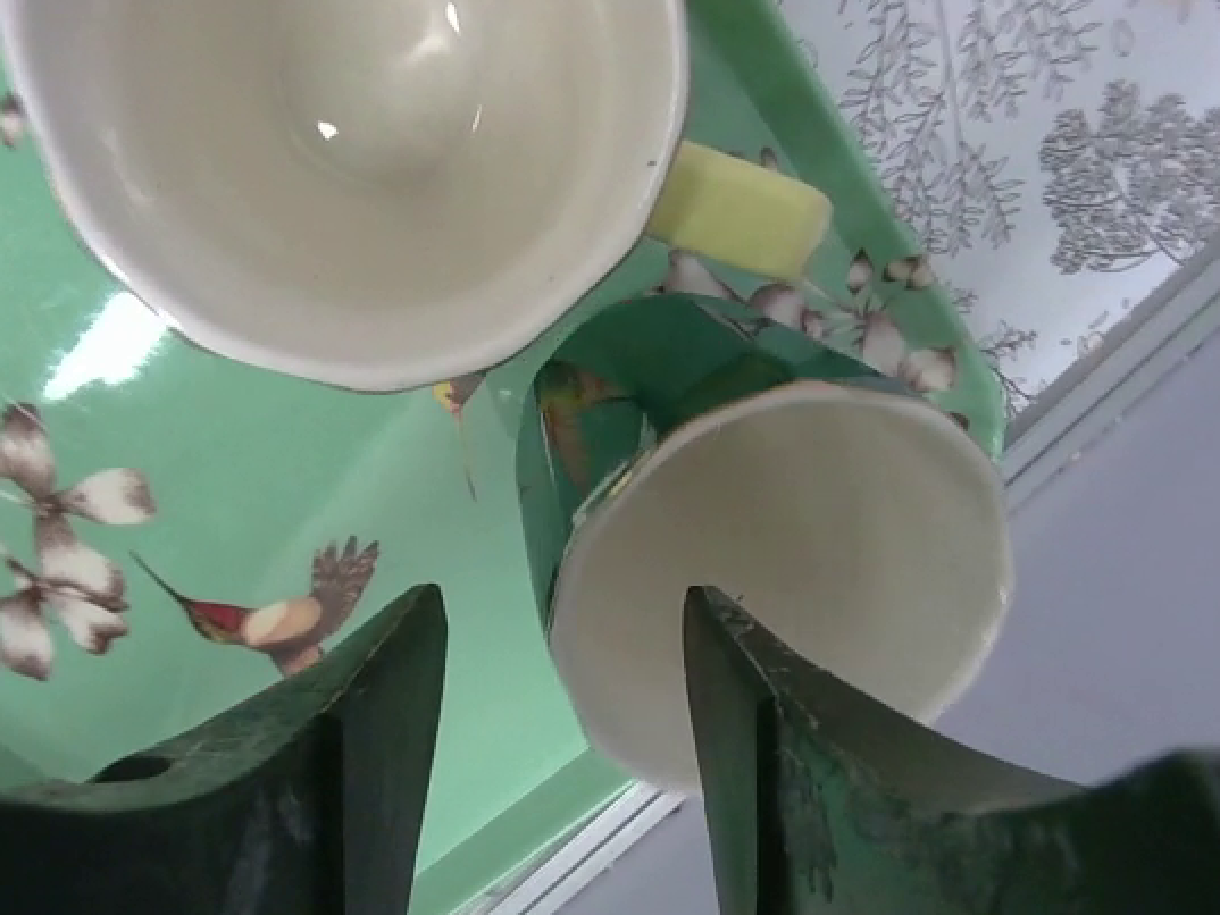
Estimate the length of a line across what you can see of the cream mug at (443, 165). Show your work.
Actual span: about 9.6 cm
Edges: (48, 165), (748, 165)
Span in pixels = 748 - 48 = 700 px
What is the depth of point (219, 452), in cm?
24.1
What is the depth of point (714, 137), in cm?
22.9
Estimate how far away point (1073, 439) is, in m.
0.303
